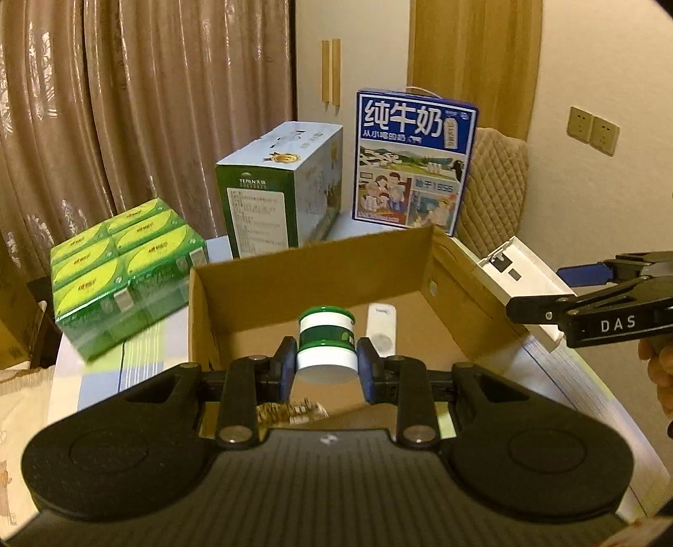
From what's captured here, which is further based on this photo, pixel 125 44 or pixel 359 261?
pixel 125 44

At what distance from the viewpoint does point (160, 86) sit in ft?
3.337

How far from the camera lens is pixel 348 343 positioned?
14.2 cm

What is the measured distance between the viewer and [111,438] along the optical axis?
48 mm

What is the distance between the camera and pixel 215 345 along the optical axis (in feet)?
1.234

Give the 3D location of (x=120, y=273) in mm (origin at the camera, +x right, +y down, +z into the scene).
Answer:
(-302, 8, 385)

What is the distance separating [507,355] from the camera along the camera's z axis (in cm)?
28.0

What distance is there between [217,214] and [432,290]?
122.0 centimetres

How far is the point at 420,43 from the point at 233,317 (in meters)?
0.637

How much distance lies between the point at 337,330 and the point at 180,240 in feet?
1.285

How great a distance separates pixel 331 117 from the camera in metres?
0.955

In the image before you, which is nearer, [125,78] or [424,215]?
[424,215]

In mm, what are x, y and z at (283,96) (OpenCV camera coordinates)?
(-198, -755, 1227)

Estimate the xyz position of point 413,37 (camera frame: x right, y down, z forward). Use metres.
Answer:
(0.175, -0.475, 0.500)

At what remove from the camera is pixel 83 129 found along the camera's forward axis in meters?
0.916

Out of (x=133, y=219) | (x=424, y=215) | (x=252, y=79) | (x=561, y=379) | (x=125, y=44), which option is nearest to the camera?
(x=561, y=379)

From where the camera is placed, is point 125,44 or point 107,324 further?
point 125,44

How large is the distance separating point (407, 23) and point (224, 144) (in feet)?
3.178

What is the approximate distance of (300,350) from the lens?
0.141 metres

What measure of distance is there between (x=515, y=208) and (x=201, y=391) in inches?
38.66

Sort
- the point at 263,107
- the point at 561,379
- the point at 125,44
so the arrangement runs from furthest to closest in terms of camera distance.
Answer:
the point at 263,107 > the point at 125,44 > the point at 561,379

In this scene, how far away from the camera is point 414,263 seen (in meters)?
0.457

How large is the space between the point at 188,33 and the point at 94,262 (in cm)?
105.5
